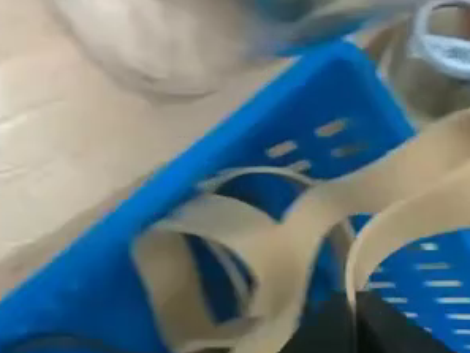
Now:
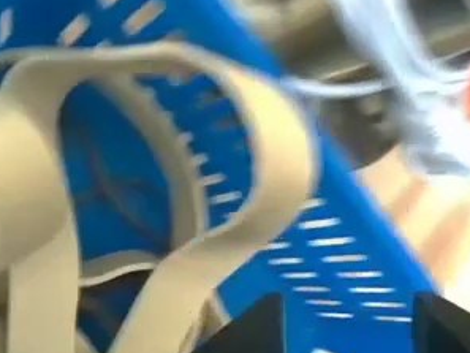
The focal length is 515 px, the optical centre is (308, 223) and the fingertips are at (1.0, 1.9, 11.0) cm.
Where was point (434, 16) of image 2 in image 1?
out of view
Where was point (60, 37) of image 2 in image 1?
[271, 155]
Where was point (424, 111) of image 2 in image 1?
out of view
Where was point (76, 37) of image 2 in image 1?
[281, 154]
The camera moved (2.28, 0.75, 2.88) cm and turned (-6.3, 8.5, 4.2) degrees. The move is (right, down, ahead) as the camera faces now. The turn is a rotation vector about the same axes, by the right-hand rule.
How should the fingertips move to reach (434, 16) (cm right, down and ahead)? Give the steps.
Match in image 1: out of view, so can't triangulate
Estimated depth ≈ 12.3 cm
Right of the camera = (x − centre x) × depth / focal length = (434 − 308) × 12.3 / 515 = 3.0 cm
Down from the camera = (y − centre y) × depth / focal length = (16 − 223) × 12.3 / 515 = -4.9 cm
From the fingertips = (right, down, depth) − fingertips = (3.0, -4.9, 12.3) − (1.0, 1.9, 11.0) = (2.0, -6.8, 1.3) cm
Between the fingers? no
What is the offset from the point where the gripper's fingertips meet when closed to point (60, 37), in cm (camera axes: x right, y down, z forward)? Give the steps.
Match in image 1: (271, 155)
Lens distortion: small
Without the rotation = (271, 155) rotated by (6.3, -8.5, -4.2) degrees = (184, 100)
Disparity in x = 184 − 60 = 124 px
Pixels from centre = 184 − 308 = -124 px
Depth = (focal length × move right − pixels from centre × move ahead) / disparity = (515 × 2.28 − (-124) × 2.88) / 124 = (1174.2 − (-357.12)) / 124 = 1531.32 / 124 = 12.3 cm
Right of the camera = (x − centre x) × depth / focal length = (60 − 308) × 12.3 / 515 = -5.9 cm
Down from the camera = (y − centre y) × depth / focal length = (37 − 223) × 12.3 / 515 = -4.4 cm
From the fingertips = (right, down, depth) − fingertips = (-5.9, -4.4, 12.3) − (1.0, 1.9, 11.0) = (-6.9, -6.3, 1.3) cm
Between the fingers? no
